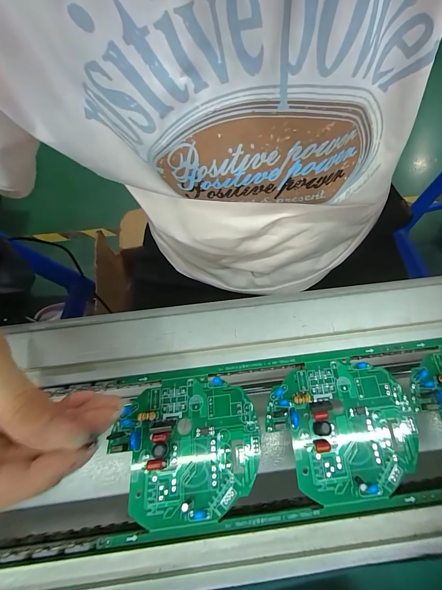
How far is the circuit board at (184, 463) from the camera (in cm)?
18.6
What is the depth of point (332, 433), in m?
0.181
